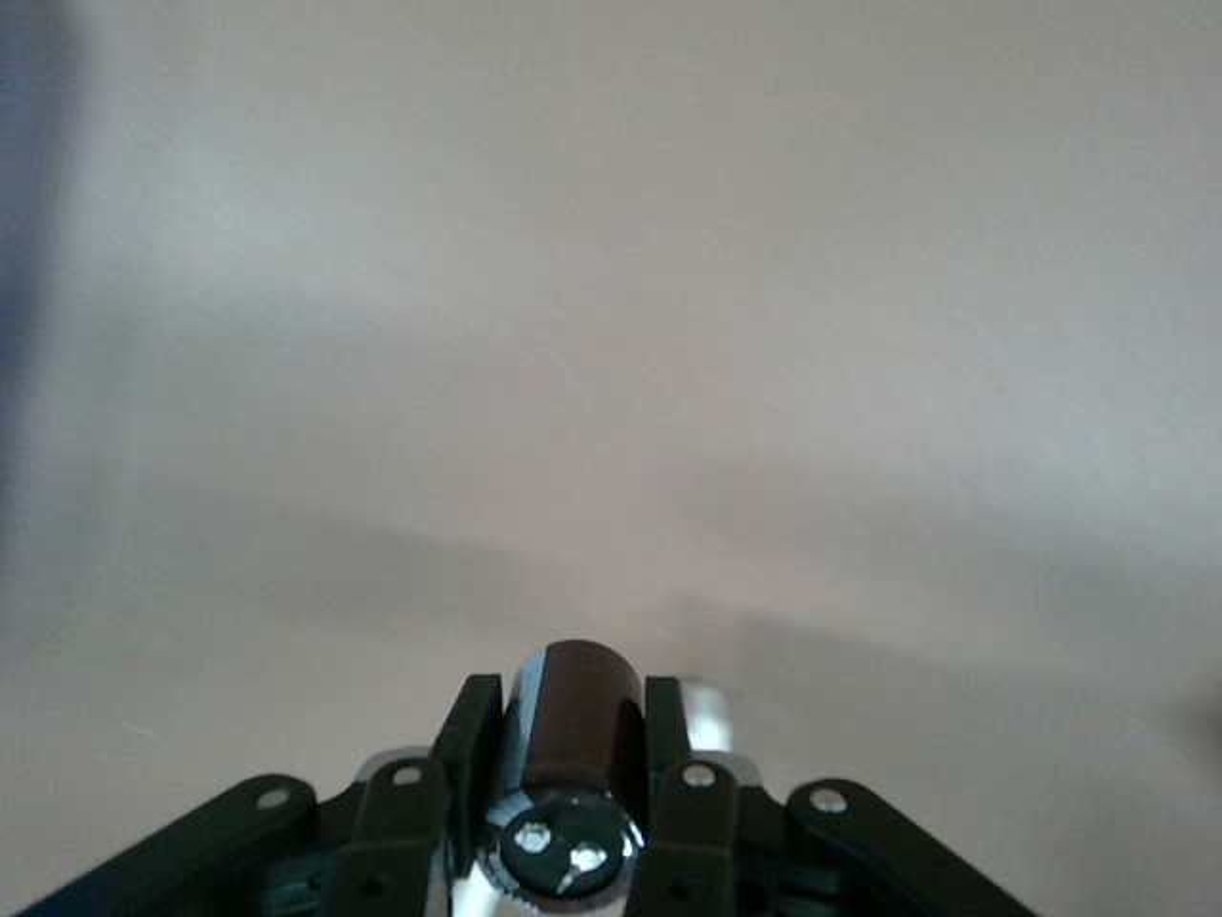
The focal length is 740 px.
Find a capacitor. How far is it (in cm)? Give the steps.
Position in the image: (562, 841)
Opposite edges: (496, 765), (645, 789)
Span in the image = √((645 - 496)² + (789 - 765)²) = 151 px
True span ≈ 2.6 cm
Distance from the camera = focal length · true span / span in the image = 740 · 2.6 / 151 = 12.7 cm
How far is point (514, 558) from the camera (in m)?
0.255
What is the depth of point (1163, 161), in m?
0.233
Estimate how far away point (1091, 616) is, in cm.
25.0
